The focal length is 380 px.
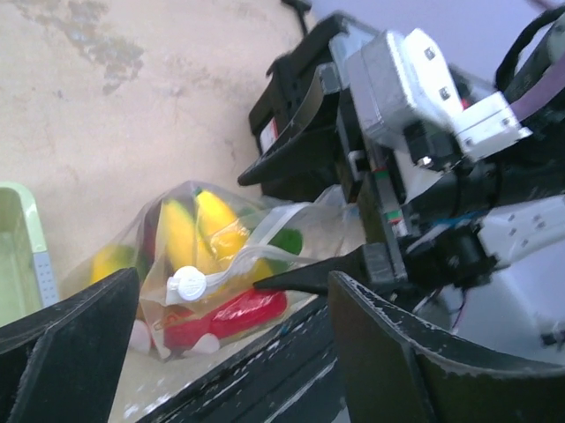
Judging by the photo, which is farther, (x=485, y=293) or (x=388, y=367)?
(x=485, y=293)

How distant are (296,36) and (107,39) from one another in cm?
41.6

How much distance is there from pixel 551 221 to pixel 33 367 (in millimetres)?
549

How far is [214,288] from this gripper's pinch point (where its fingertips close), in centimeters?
12.4

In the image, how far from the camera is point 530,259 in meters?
0.805

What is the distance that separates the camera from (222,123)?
1.873 ft

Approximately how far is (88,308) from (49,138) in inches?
15.52

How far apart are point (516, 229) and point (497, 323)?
1.039 feet

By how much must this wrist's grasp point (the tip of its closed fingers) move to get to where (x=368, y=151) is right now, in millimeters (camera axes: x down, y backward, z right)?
(-60, -79, 69)

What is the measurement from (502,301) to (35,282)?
2.658 ft

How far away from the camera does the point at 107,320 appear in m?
0.109

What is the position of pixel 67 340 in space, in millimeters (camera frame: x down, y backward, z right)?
(30, -84, -50)

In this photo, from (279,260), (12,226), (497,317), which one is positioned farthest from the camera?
(497,317)

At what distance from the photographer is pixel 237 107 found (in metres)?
0.605

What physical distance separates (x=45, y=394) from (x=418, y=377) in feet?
0.243

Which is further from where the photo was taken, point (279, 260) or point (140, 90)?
point (140, 90)

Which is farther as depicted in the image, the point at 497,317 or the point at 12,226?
the point at 497,317

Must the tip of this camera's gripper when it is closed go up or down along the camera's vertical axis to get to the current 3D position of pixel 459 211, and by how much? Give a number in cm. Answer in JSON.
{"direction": "up", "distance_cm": 2.5}

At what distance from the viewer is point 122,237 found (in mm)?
394

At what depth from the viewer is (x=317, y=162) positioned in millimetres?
286

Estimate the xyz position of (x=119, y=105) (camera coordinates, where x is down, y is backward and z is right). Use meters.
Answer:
(-0.140, -0.482, -0.214)

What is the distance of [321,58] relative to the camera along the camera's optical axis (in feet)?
1.520

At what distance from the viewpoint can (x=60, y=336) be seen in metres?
0.081

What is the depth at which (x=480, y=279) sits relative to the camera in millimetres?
546

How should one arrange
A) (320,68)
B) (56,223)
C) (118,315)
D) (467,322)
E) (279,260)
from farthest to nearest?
(467,322) > (56,223) > (279,260) > (320,68) > (118,315)

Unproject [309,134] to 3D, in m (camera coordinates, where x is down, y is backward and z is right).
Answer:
(-0.051, -0.253, 0.017)

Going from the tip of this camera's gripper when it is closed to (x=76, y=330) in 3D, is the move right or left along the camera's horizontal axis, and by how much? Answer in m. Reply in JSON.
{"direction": "left", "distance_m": 0.031}
